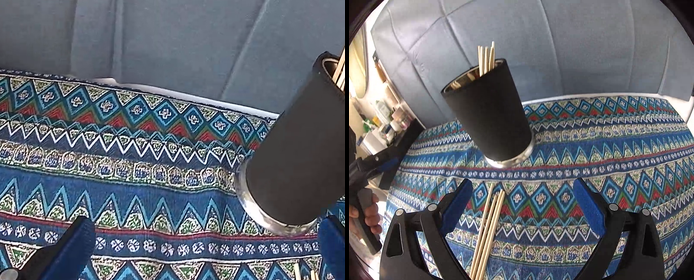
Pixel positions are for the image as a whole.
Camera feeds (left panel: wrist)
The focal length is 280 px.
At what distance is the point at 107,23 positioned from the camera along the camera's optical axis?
0.297 m

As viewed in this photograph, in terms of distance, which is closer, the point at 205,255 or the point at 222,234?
the point at 205,255

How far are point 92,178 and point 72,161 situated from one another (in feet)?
0.096

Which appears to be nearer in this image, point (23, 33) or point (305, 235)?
point (305, 235)

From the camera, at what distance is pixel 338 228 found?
89 mm

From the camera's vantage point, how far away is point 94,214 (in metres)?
0.238

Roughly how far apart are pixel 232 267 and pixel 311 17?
29.5cm

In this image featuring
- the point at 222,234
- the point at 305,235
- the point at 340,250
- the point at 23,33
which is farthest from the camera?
the point at 23,33

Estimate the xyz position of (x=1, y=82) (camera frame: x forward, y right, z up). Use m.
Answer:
(0.307, -0.227, 0.073)

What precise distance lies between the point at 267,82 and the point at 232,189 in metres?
0.163

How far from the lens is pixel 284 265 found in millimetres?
244

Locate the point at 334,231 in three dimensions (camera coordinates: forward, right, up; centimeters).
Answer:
(8.9, 6.2, -3.6)

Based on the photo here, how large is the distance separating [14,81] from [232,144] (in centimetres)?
29.4

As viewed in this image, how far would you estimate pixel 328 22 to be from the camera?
0.282m

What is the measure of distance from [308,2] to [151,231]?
0.301 meters

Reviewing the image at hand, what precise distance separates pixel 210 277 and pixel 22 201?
0.594 ft

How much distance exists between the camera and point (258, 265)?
0.786 ft

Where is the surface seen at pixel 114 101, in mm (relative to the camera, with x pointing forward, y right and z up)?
(336, -73, 48)

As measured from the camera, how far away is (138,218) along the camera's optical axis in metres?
0.244

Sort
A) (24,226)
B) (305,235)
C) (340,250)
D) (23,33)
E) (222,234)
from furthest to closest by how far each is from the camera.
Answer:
(23,33) → (305,235) → (222,234) → (24,226) → (340,250)

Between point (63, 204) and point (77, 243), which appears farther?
point (63, 204)

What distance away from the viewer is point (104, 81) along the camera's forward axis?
362 millimetres

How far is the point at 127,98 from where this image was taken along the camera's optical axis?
0.344 metres
